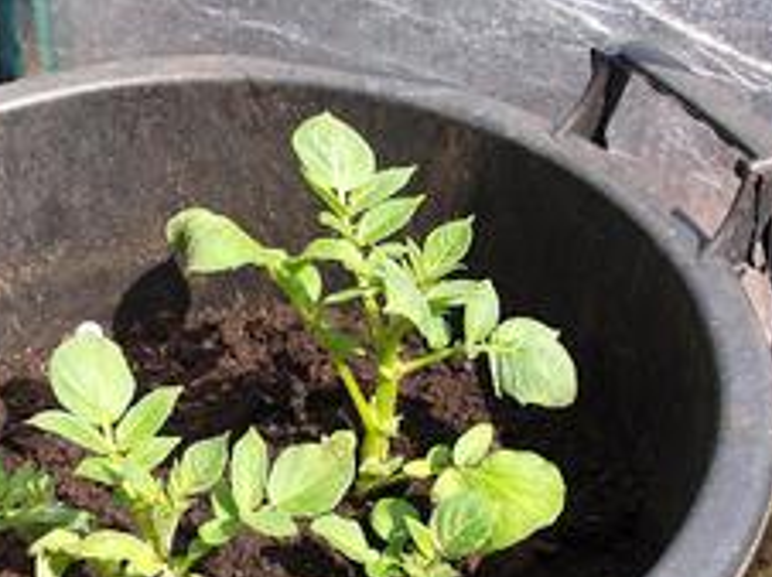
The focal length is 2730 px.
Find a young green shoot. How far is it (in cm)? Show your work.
Position in the image: (384, 291)
Edge pixels: (186, 209), (555, 407)
Size in pixels = sqrt((555 - 186)^2 + (407 - 209)^2) = 419 px
Real size: about 16.9 cm
Depth = focal length * real size / size in pixels = 2730 * 16.9 / 419 = 110.1 cm
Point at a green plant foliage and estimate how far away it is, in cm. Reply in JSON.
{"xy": [145, 486], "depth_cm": 101.9}
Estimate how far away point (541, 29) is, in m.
1.291
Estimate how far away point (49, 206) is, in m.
1.201
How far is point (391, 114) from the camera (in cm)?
116.9
